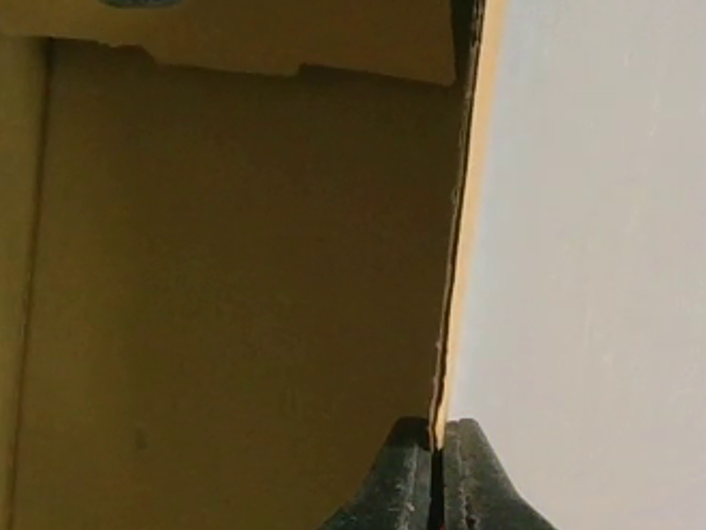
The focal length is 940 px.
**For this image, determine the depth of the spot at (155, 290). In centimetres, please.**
20 cm

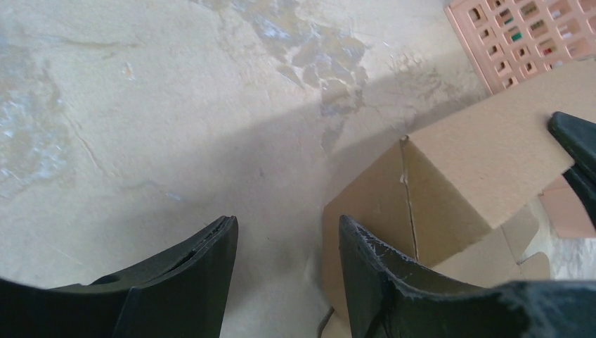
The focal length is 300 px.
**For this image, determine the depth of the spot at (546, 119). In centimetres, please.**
16 cm

